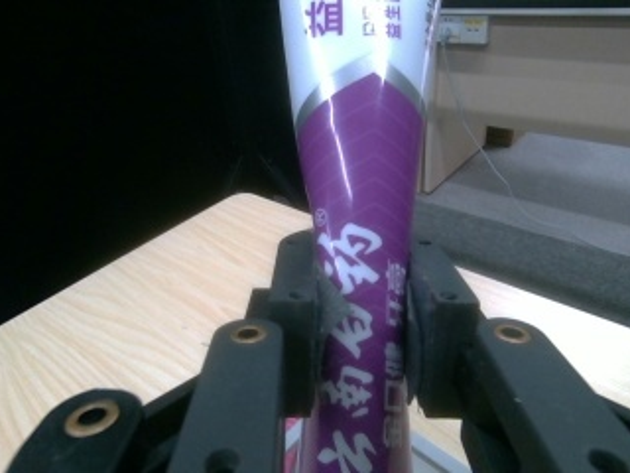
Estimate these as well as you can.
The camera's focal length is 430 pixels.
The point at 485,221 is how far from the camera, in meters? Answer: Roughly 1.56 m
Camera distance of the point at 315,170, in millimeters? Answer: Roughly 83 mm
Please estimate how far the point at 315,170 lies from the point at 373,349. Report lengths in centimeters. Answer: Roughly 4 cm
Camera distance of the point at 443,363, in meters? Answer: Roughly 0.07 m
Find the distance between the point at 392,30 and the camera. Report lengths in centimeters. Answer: Roughly 8 cm
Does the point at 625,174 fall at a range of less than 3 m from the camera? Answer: Yep
